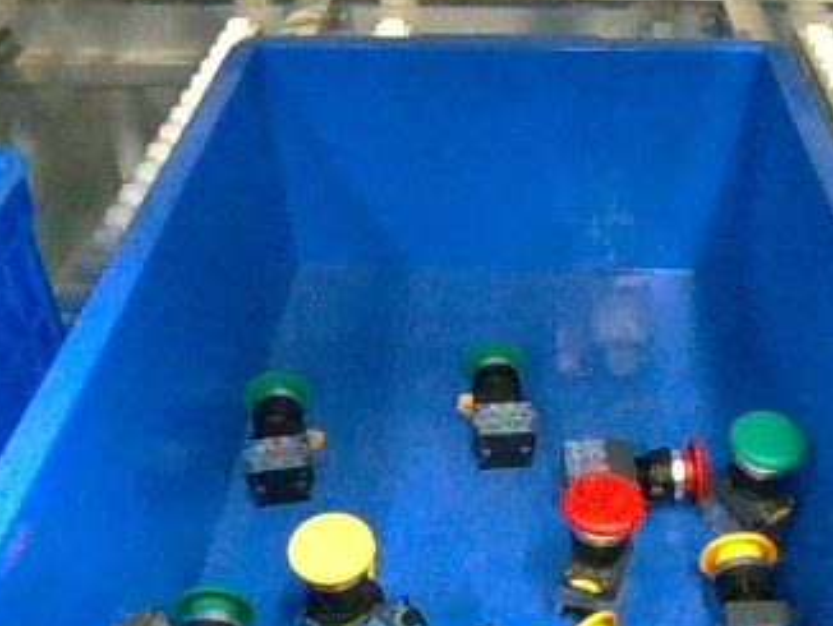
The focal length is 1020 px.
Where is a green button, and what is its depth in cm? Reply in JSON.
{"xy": [765, 440], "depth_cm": 52.0}
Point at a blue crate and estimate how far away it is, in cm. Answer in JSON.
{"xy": [374, 205], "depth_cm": 74.8}
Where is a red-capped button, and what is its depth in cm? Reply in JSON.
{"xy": [601, 504], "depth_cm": 50.3}
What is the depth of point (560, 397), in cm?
66.0
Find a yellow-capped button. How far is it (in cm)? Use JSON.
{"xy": [333, 548], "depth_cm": 47.4}
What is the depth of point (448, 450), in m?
0.621
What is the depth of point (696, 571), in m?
0.547
